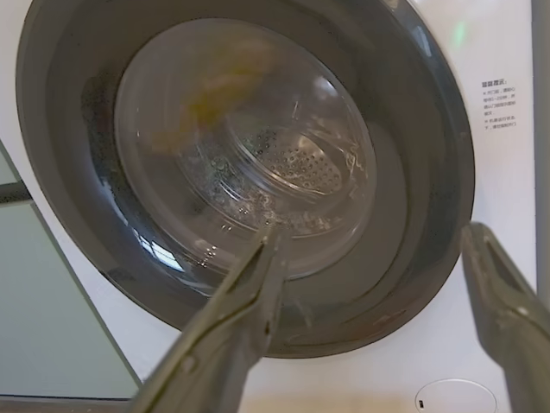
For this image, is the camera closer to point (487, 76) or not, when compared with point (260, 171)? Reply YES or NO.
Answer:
YES
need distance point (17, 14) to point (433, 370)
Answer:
Roughly 0.625 meters.
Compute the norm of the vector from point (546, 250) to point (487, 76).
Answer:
Roughly 0.217 meters.
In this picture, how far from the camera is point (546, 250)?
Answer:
Close to 0.429 meters.
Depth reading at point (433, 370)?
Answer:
Depth: 0.546 meters.
